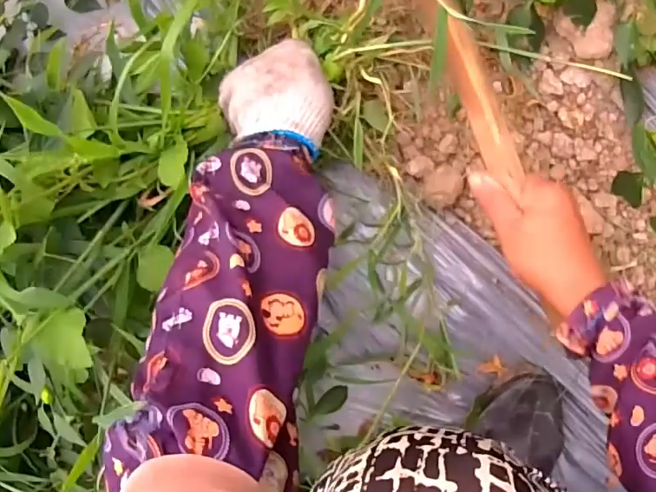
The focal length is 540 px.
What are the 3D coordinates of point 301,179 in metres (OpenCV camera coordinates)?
(-0.021, -0.049, 0.397)

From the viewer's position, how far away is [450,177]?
50.6cm

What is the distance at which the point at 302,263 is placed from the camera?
1.169 ft

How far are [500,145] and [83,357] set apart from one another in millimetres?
354

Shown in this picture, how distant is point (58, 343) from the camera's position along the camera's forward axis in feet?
1.155

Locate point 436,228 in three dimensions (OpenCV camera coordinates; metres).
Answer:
(0.107, -0.017, 0.524)

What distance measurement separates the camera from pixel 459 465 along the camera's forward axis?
0.619 ft

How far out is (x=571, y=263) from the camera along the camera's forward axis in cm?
35.0

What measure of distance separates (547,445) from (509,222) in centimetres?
26.4

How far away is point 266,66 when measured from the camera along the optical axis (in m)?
0.463

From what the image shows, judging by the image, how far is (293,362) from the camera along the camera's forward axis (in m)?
0.312

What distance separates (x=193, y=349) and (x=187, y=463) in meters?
0.078

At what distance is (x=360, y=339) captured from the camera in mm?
536

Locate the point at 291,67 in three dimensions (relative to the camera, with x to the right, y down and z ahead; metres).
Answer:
(-0.037, -0.159, 0.461)

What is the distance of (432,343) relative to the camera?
1.632 feet
